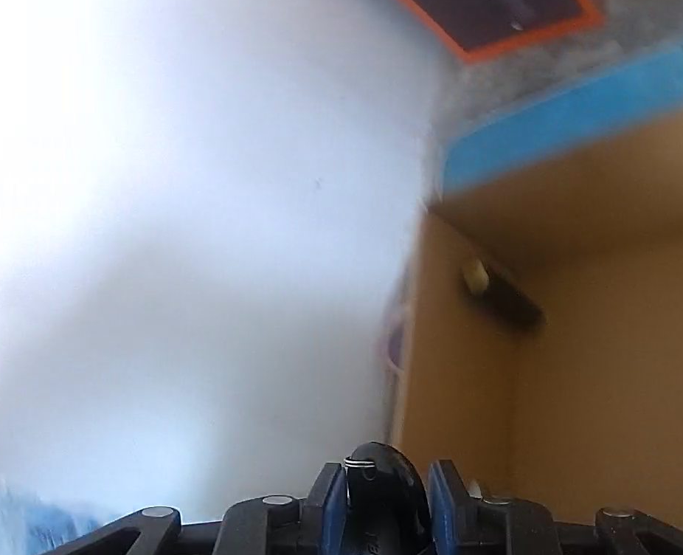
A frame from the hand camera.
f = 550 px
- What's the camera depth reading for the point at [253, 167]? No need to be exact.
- around 94 centimetres
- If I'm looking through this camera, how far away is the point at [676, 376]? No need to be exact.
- around 28 centimetres
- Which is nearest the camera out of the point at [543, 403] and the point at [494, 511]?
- the point at [494, 511]
